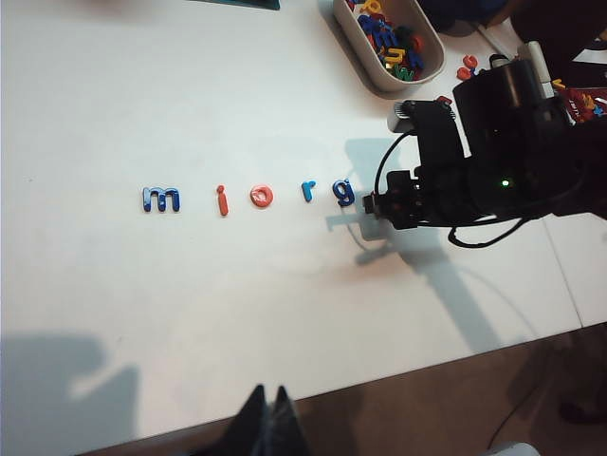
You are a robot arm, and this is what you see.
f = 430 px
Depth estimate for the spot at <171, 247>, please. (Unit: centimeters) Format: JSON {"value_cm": 42.3}
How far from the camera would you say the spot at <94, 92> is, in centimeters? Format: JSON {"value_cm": 44.8}
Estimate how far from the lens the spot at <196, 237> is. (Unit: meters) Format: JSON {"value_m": 0.435}
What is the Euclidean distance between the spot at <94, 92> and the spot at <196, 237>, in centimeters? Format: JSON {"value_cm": 18.5}
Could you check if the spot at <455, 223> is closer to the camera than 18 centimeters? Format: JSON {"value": false}
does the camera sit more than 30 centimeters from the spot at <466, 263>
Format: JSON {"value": true}
